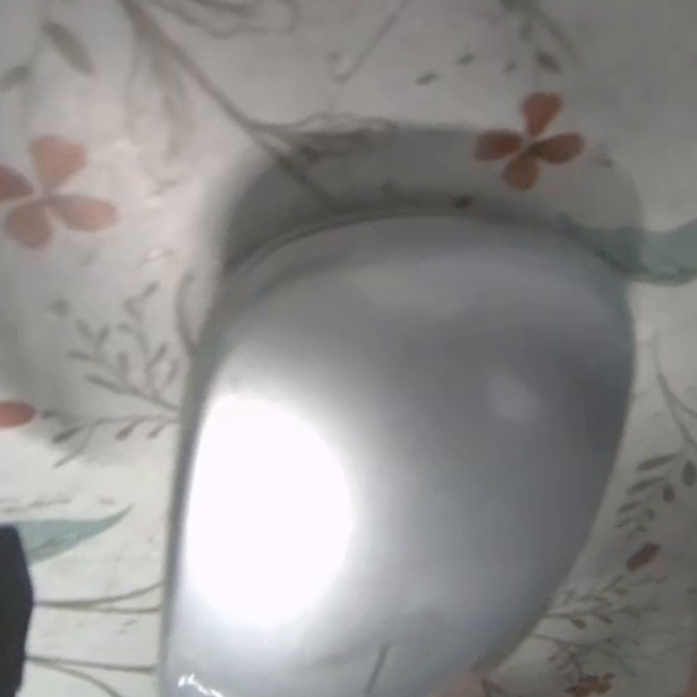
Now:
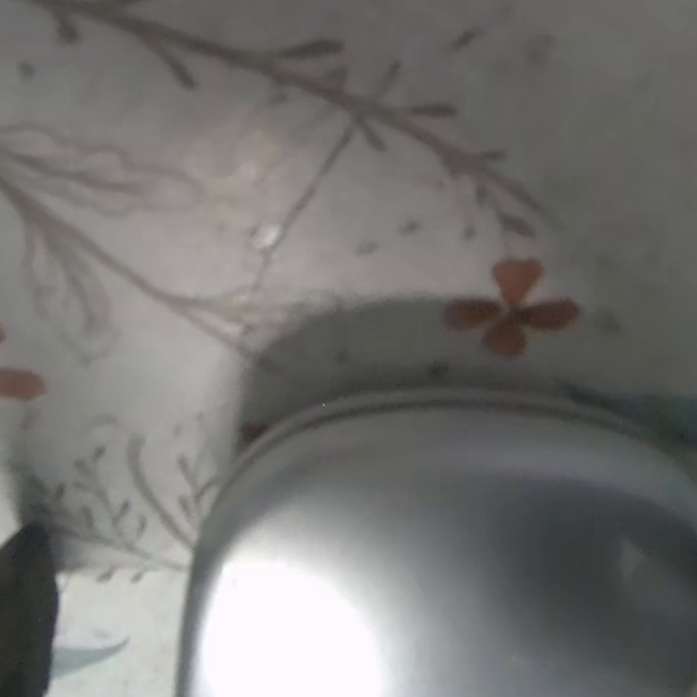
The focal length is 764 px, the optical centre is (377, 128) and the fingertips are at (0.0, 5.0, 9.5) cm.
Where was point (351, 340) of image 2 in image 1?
[397, 170]
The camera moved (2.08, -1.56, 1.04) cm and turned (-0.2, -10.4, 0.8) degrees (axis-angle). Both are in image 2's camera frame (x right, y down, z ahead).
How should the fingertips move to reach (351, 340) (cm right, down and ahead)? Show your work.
In image 1: (397, 170)
Lens distortion: small
Without the rotation = (397, 170) rotated by (0.2, 10.4, -0.8) degrees = (539, 167)
Disparity in x = 539 − 351 = 188 px
Pixels from centre = 539 − 377 = 162 px
Depth = (focal length × move right − pixels from centre × move ahead) / disparity = (764 × 2.08 − 162 × 1.04) / 188 = (1589.12 − 168.48) / 188 = 1420.64 / 188 = 7.6 cm
Right of the camera = (x − centre x) × depth / focal length = (351 − 377) × 7.6 / 764 = -0.3 cm
Down from the camera = (y − centre y) × depth / focal length = (340 − 128) × 7.6 / 764 = 2.1 cm
From the fingertips = (right, down, depth) − fingertips = (-0.3, 2.1, 7.6) − (0.0, 5.0, 9.5) = (-0.3, -2.9, -1.9) cm
Between the fingers? no
